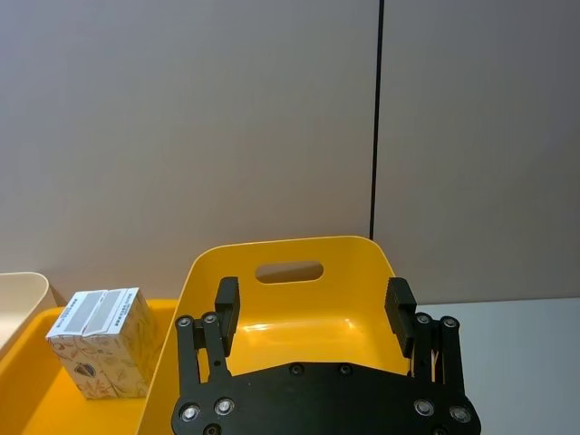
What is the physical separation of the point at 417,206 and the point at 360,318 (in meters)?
0.152

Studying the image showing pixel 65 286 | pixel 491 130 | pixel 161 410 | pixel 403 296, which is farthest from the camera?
pixel 65 286

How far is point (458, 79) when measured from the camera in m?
0.320

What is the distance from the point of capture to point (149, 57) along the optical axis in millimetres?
316

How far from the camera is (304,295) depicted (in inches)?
17.14

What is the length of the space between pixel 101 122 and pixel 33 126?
0.070 m

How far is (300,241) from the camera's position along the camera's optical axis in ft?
1.320

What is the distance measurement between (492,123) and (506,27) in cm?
8.3

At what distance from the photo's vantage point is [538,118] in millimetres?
337

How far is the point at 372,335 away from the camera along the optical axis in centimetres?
41.0

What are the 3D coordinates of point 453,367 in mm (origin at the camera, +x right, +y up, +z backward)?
(60, -56, -132)

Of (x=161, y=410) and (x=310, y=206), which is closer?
(x=161, y=410)

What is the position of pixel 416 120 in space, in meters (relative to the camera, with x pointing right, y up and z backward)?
(0.120, 0.093, -0.341)

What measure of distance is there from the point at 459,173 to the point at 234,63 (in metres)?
0.249

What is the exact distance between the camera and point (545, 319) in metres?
0.424

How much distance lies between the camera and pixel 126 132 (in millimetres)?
352

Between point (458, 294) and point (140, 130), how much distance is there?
42.0 centimetres

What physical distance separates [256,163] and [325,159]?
72 mm

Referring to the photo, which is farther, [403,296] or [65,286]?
[65,286]

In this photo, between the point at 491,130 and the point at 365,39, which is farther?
the point at 491,130

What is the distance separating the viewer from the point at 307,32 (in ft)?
0.995

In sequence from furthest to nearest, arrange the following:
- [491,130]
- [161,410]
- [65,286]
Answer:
[65,286]
[491,130]
[161,410]

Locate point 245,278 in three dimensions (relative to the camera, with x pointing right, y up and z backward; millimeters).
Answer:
(-55, -72, -420)
